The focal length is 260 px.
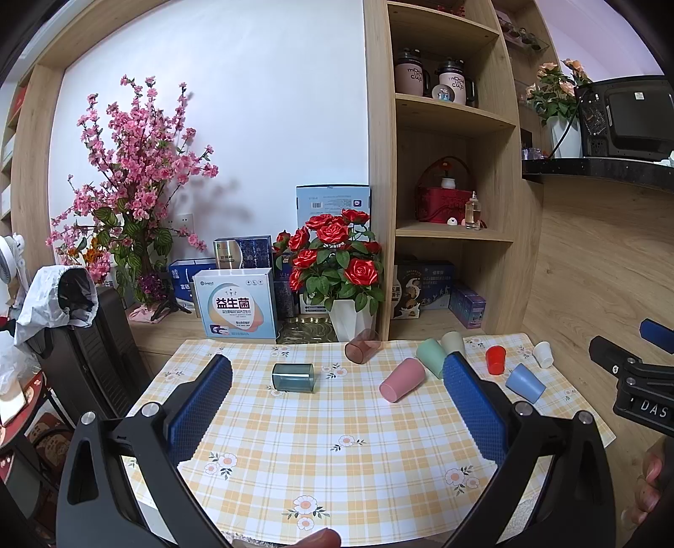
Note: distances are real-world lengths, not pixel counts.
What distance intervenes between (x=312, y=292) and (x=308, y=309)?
40.5 cm

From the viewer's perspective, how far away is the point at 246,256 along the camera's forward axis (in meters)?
0.887

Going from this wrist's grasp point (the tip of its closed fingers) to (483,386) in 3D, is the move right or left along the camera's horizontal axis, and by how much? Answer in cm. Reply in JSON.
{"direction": "right", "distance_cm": 5.4}

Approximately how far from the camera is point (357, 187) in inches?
35.53

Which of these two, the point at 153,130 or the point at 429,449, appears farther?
the point at 153,130

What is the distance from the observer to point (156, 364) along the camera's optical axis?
2.558ft

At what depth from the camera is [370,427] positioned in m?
0.480

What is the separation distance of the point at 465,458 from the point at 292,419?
375 mm

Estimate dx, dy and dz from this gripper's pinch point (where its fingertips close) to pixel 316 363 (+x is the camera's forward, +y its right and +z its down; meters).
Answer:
(0.569, -0.054, 0.199)

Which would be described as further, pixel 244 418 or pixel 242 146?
pixel 242 146

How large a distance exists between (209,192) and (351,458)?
107.9 cm

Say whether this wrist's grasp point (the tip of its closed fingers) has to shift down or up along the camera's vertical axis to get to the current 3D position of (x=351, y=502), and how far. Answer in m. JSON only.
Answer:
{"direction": "down", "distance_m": 0.334}

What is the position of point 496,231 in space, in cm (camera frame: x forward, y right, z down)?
(75.5, 54.8, -16.7)

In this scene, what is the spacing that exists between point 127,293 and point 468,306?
5.232 ft

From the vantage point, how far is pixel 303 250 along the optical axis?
26.10 inches

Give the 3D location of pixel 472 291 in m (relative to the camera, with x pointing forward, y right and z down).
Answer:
(0.945, 0.549, 0.045)

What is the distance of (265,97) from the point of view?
84.5 centimetres

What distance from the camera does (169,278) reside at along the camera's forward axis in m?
0.990

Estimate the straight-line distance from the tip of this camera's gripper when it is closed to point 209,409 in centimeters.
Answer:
7.0

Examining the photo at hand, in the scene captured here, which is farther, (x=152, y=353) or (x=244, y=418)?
(x=152, y=353)

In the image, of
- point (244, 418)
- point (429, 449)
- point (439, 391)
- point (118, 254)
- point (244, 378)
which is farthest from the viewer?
point (118, 254)

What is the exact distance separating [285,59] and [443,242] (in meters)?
1.048

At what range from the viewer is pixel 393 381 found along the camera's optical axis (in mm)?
546

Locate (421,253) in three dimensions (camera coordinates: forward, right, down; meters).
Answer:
(1.049, 0.361, -0.113)

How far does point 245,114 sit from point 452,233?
91.5 cm

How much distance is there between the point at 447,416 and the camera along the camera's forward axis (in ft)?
1.591

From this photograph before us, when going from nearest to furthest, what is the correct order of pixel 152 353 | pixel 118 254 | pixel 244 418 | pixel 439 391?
pixel 244 418 → pixel 439 391 → pixel 152 353 → pixel 118 254
